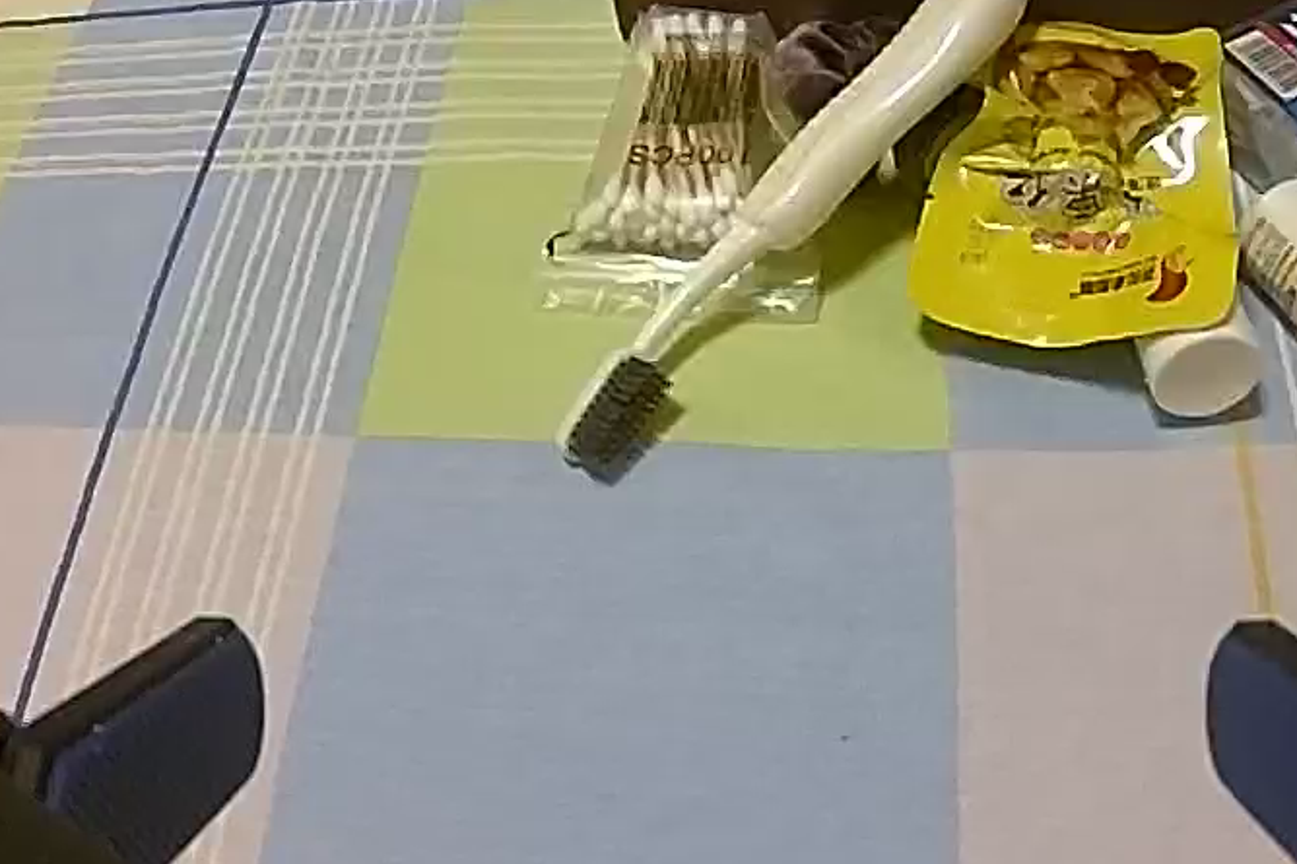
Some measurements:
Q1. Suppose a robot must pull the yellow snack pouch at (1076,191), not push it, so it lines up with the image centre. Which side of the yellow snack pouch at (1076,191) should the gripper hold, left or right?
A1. Left.

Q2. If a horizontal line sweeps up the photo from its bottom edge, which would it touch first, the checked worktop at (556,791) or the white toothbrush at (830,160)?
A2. The checked worktop.

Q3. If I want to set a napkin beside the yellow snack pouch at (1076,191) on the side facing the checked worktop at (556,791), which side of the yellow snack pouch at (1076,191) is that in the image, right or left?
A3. Left.

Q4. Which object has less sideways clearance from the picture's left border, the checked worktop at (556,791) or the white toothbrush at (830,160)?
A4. The checked worktop.

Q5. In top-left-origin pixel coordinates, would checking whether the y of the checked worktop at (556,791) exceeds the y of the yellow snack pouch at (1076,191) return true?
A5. Yes.

